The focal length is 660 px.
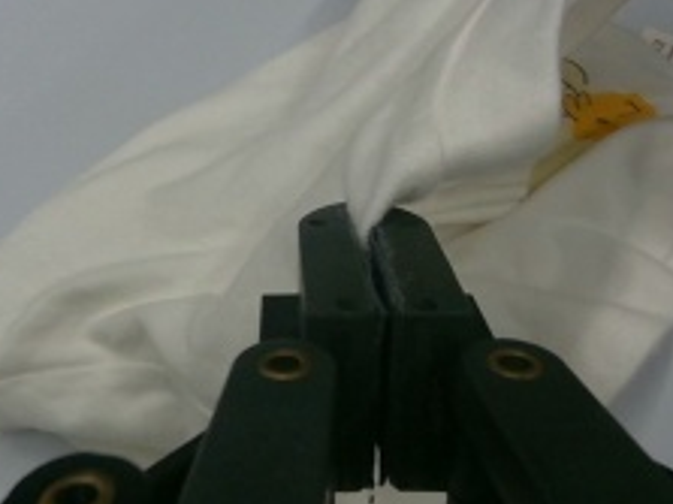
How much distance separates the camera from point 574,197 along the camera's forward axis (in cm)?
21.5

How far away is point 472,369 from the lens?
0.070 m

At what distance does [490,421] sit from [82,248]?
156mm

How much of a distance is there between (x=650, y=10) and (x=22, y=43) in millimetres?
269

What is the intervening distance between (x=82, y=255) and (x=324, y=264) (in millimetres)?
122

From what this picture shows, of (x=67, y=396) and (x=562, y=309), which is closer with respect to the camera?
(x=67, y=396)

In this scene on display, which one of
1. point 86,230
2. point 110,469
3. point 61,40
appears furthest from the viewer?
point 61,40

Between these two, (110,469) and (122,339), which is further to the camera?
(122,339)

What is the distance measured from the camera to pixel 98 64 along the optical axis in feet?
0.865

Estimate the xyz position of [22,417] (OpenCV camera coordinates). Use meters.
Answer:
(-0.085, 0.045, 0.175)

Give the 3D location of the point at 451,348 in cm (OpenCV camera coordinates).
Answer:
(1.3, 1.1, 7.9)

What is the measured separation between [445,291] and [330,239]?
0.021 metres

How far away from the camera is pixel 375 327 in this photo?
81 millimetres

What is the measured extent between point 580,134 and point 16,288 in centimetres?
19.2

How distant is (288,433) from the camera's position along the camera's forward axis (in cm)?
6.2

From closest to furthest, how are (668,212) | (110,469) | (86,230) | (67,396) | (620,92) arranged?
(110,469), (67,396), (86,230), (668,212), (620,92)

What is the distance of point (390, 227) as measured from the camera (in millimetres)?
100

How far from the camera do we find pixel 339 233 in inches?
3.95

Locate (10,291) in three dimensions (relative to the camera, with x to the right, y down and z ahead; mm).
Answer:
(-95, 11, 186)

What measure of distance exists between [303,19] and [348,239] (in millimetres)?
201

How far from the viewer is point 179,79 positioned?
25.8 cm

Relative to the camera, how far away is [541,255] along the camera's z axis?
205 mm

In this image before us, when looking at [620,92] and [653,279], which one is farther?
[620,92]
